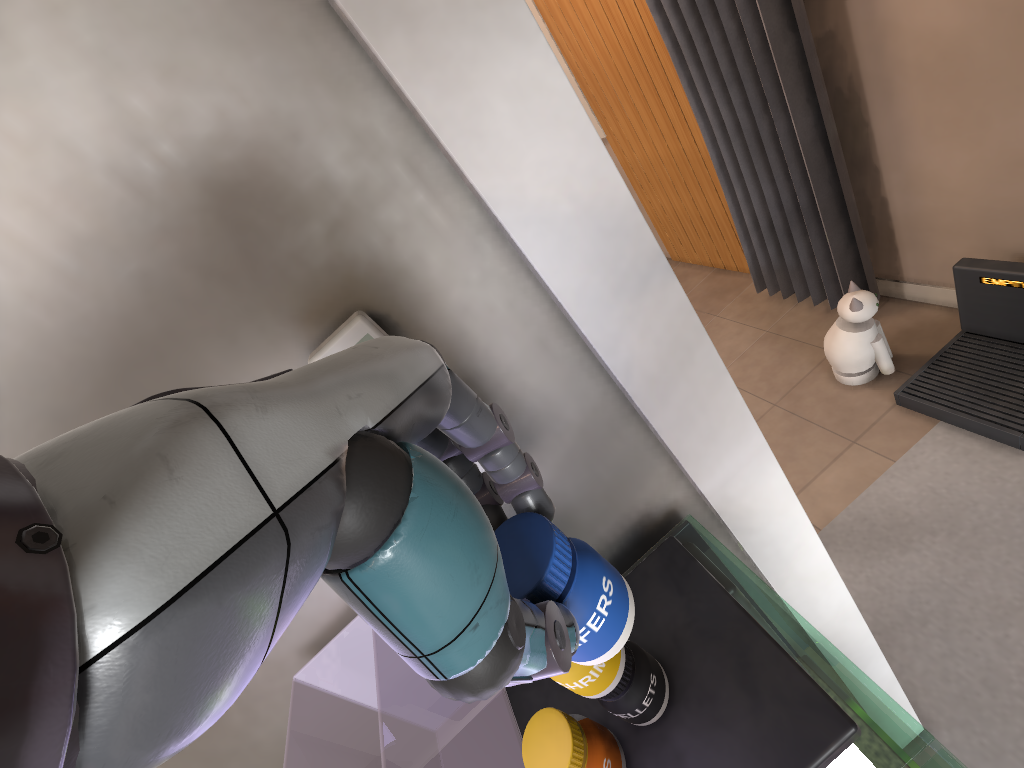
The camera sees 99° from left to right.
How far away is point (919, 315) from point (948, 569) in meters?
1.010

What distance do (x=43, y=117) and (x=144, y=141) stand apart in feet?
0.131

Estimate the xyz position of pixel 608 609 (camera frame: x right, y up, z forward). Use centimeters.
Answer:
(4.4, -10.3, 20.0)

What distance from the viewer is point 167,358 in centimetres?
26.8

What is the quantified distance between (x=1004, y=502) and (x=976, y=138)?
1.014 m

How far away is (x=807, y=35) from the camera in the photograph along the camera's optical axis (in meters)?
1.269

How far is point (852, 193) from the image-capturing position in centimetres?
154.3

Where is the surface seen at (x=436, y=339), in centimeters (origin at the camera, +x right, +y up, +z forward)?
(-5.5, 3.3, 32.0)

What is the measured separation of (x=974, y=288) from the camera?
1.352m

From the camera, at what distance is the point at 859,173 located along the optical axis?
1561mm

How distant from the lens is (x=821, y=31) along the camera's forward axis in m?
1.329

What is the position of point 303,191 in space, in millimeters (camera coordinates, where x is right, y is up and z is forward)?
(-124, 115, 260)

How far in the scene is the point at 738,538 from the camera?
0.506m

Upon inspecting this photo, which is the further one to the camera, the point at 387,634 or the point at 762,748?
the point at 762,748

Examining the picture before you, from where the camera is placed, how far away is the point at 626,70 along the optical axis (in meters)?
2.066

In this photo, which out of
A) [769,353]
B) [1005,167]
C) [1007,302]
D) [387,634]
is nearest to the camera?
[387,634]

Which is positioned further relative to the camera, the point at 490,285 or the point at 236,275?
the point at 490,285

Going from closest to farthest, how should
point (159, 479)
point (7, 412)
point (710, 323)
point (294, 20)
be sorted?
point (159, 479) → point (294, 20) → point (7, 412) → point (710, 323)

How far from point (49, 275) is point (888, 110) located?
1953mm

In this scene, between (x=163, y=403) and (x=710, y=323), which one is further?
(x=710, y=323)

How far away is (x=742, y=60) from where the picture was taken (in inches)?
55.43

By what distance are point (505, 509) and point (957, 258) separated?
197.7cm

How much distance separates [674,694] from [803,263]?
78.84 inches
